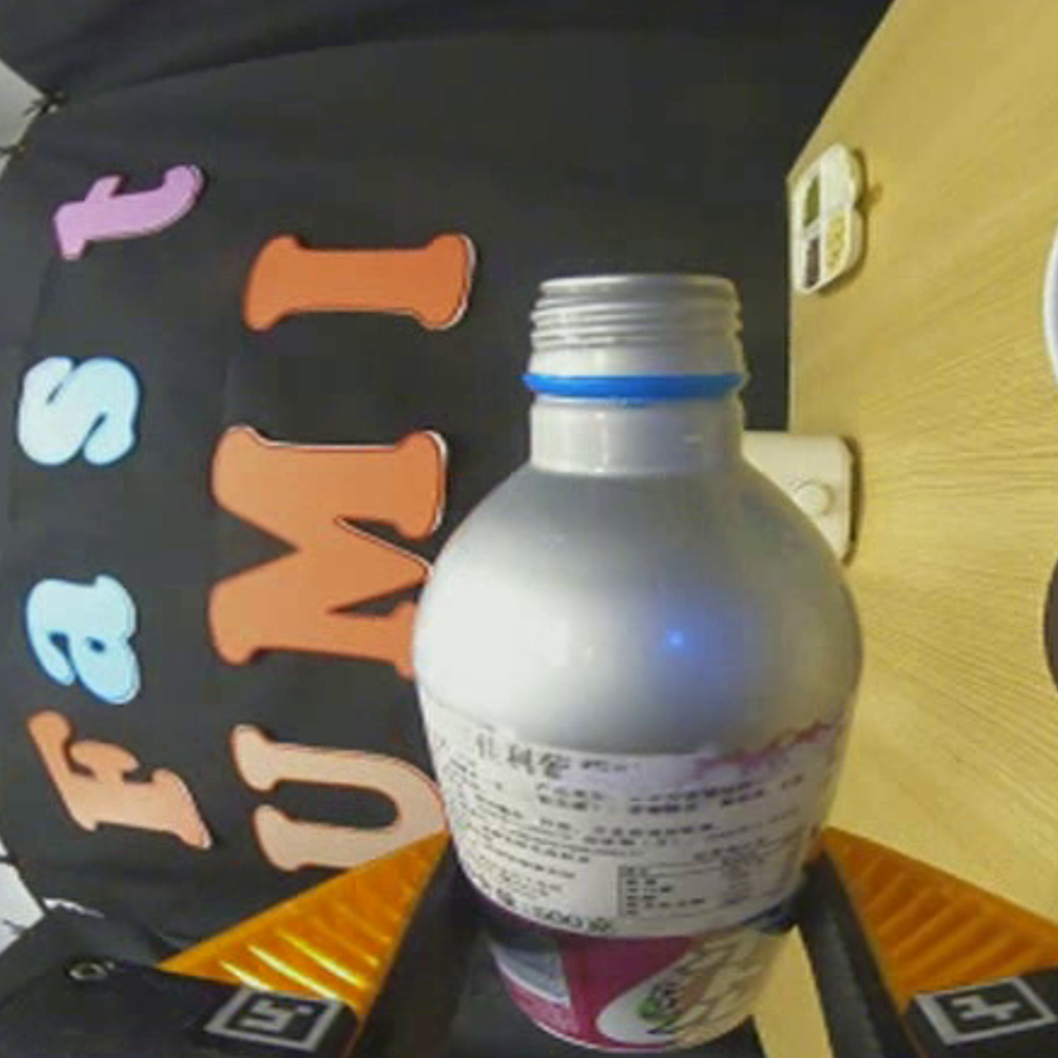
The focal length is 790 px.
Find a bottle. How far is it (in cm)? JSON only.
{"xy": [637, 618], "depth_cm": 8.6}
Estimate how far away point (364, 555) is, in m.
0.814
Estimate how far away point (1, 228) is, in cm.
73.8
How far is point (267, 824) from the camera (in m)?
0.852
